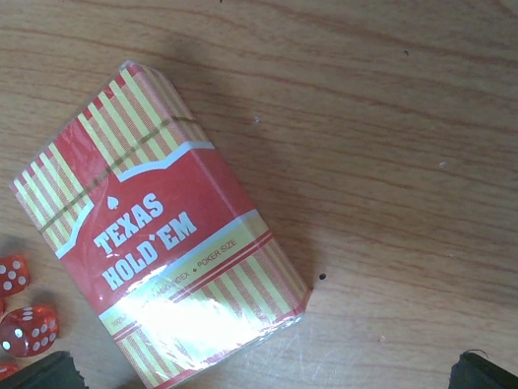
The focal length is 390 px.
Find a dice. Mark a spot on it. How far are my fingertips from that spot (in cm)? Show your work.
Where the fingertips would meet: at (263, 372), depth ≈ 9.5 cm
Dice: at (28, 330), depth ≈ 15.2 cm
Forward = object depth - fingertip depth = 15.2 - 9.5 = 5.7 cm
Right of the fingertips ≈ -9.3 cm
Down from the fingertips ≈ 0.4 cm
Straight-line distance = sqrt(forward^2 + right^2 + down^2) = sqrt(5.7^2 + (-9.3)^2 + 0.4^2) = 10.9 cm
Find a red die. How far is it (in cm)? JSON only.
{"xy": [1, 278], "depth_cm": 15.3}
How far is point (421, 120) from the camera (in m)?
0.113
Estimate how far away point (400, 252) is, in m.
0.122
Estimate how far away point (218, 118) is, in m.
0.129
